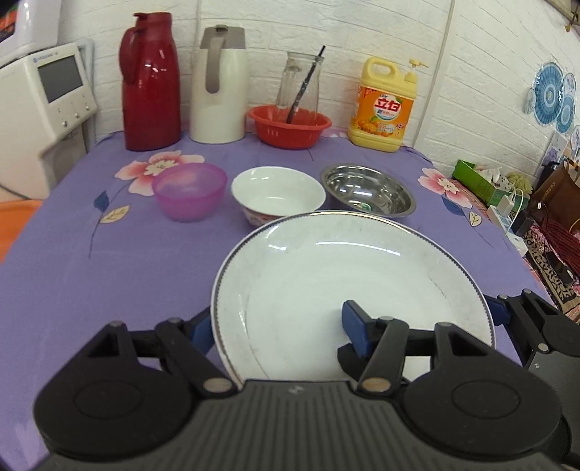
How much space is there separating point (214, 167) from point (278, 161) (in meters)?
0.171

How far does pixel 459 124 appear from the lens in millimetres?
743

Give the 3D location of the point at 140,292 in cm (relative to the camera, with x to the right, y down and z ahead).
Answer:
(-15.9, 5.2, 23.5)

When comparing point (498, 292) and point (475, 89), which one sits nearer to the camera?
point (498, 292)

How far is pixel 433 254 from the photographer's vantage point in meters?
0.189

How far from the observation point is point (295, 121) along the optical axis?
54.9 cm

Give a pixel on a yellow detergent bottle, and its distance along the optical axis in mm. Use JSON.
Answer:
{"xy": [386, 105], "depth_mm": 571}

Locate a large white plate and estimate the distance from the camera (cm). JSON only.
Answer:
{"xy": [348, 283], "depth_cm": 18.2}

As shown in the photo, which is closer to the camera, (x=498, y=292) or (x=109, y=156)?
(x=498, y=292)

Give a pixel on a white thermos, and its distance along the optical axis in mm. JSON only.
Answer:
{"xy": [219, 87], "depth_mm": 447}

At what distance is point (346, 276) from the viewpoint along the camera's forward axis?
0.606ft

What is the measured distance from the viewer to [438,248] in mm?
188

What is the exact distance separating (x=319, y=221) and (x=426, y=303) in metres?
0.099

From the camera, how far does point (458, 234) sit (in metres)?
0.408

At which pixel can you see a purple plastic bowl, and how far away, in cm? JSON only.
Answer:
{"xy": [189, 190], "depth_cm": 37.0}

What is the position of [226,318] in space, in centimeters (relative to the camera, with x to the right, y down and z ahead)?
(-3.7, 3.9, 12.9)

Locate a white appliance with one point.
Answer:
[44,98]

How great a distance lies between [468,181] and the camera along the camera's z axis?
31.58 inches

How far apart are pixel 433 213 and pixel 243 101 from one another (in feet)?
1.446

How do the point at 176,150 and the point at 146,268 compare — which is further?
the point at 176,150

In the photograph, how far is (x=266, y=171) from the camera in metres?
0.357

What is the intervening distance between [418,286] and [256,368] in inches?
5.12

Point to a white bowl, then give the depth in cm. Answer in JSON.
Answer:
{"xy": [277, 192], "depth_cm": 36.5}
